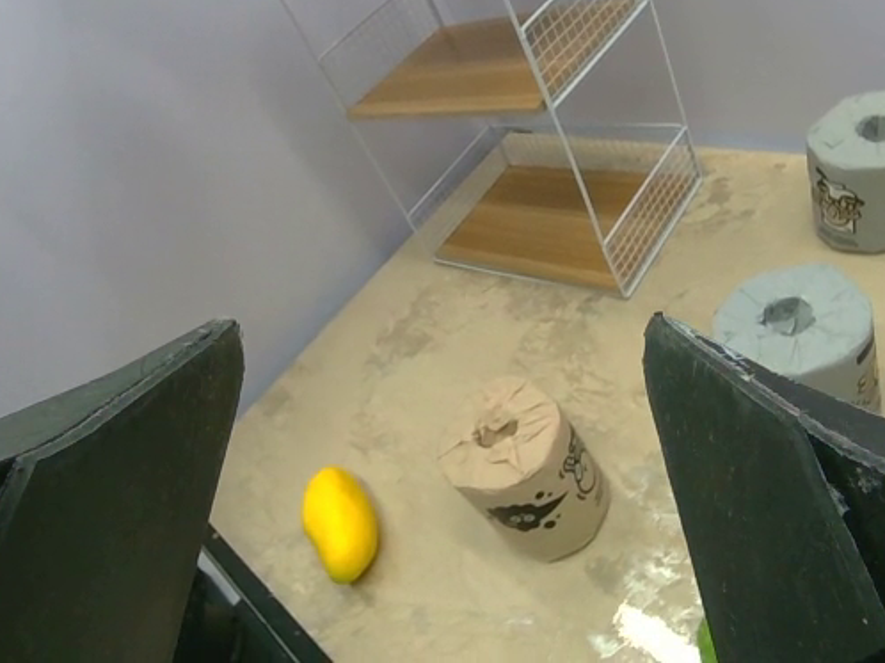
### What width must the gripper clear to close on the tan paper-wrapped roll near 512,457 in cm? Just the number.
9.2

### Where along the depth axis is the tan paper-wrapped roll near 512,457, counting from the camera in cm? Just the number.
52.5

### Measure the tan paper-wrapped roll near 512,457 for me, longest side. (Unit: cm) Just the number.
14.4

